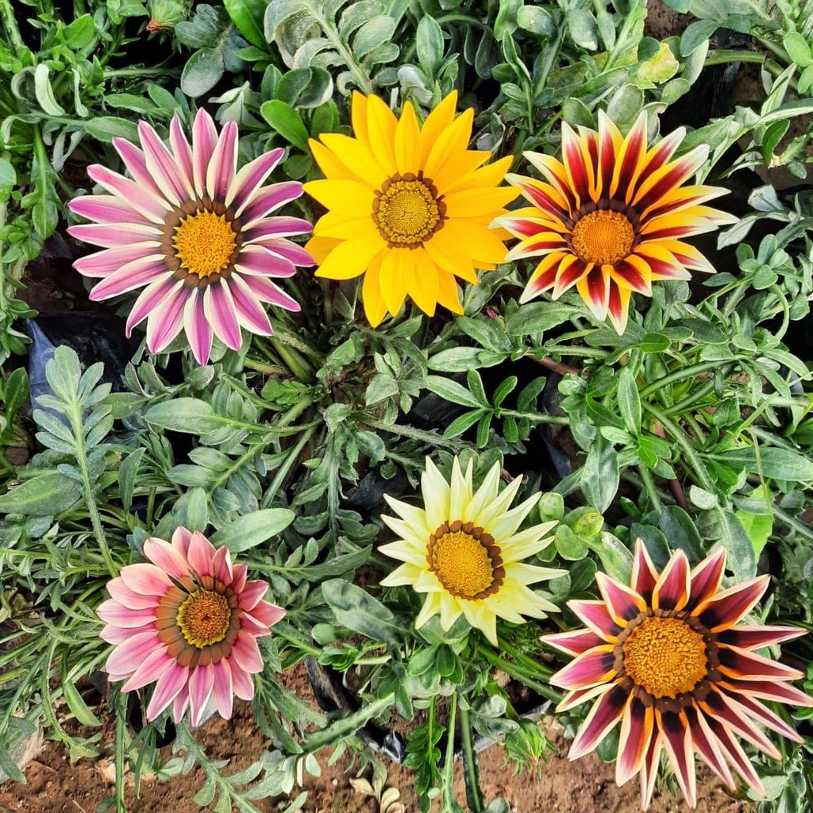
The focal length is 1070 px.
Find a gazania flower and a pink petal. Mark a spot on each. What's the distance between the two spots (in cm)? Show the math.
Gazania flower: at (193, 236), depth ≈ 33.2 cm
Pink petal: at (680, 752), depth ≈ 32.2 cm
Offset across the image ≈ 21.6 cm
Depth offset = 33.2 − 32.2 = 1.0 cm
Straight-line distance = √(offset across the image² + depth offset²) = √(21.6² + 1.0²) = 21.6 cm
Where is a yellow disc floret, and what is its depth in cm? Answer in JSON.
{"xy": [665, 656], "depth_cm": 32.7}
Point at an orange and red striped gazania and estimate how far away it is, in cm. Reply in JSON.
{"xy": [611, 217], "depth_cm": 32.7}
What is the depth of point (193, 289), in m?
0.328
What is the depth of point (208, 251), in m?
0.330
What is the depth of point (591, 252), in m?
0.323
